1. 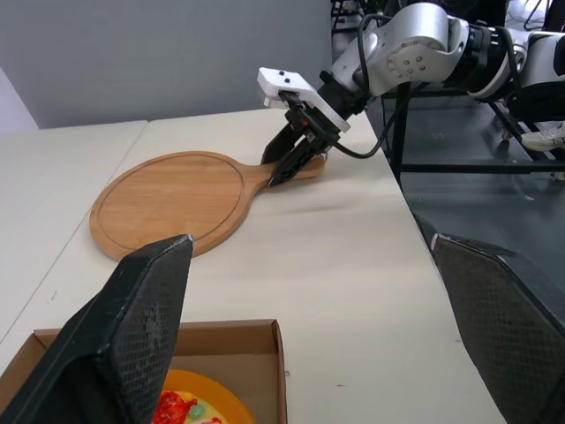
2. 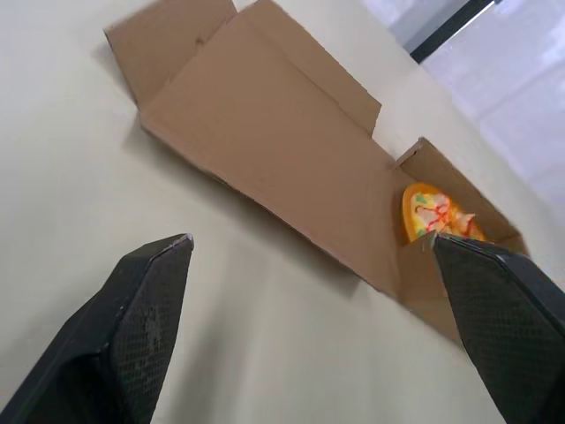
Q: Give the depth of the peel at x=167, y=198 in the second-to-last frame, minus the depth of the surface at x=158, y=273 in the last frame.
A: 37.1 cm
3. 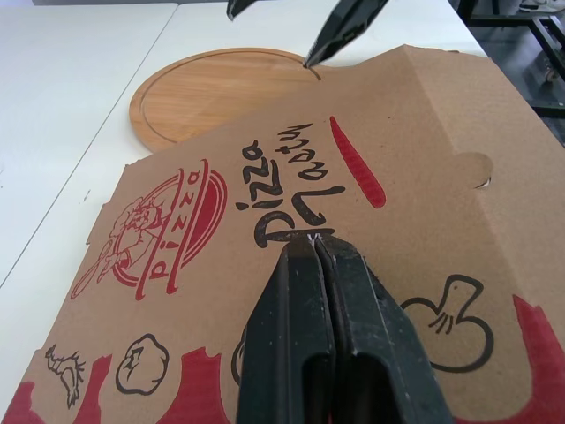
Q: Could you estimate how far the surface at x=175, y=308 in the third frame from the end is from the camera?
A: 8.7 cm
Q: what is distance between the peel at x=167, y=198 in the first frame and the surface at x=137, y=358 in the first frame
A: 40.2 cm
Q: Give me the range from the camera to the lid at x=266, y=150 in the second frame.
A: 22.0 cm
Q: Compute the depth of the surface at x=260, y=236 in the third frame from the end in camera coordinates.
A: 38.6 cm
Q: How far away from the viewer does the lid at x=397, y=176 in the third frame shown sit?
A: 11.9 cm
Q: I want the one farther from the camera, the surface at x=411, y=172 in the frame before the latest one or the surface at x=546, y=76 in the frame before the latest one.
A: The surface at x=546, y=76 in the frame before the latest one
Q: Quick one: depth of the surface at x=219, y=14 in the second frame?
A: 27.1 cm
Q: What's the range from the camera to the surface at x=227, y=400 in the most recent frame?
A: 9.7 cm
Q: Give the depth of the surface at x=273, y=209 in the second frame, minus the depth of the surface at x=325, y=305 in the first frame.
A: -11.9 cm
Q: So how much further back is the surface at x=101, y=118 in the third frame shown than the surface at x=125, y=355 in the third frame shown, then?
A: 22.4 cm
